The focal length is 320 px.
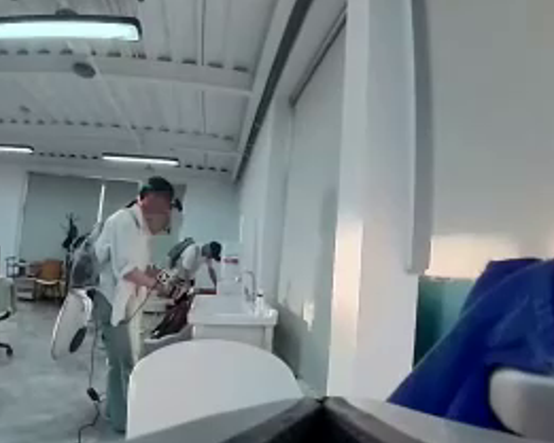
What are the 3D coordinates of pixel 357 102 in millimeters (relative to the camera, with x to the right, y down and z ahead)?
(265, -408, 1036)

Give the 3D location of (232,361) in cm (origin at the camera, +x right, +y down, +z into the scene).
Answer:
(-22.7, 67.3, 146.7)

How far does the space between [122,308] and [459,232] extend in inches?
70.77

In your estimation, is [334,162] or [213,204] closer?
[334,162]

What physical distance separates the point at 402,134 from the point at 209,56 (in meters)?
2.490

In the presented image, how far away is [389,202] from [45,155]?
17.163 ft

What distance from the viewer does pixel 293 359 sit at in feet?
6.294

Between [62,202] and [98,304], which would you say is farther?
[62,202]

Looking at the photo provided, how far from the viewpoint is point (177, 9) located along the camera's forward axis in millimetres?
2246

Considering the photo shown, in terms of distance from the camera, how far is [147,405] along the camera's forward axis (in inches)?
42.39

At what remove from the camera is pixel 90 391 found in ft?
6.832

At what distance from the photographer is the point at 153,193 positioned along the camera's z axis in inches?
77.31

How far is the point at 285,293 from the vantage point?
7.678 ft

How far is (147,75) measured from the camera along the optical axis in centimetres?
288.7

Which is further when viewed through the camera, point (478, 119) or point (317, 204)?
point (317, 204)

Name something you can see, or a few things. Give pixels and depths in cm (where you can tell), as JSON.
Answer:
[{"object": "blue cloth", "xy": [508, 338]}, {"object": "tub", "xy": [200, 384], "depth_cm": 125.7}]

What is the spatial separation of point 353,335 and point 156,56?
3066mm

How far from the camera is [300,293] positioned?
6.554ft
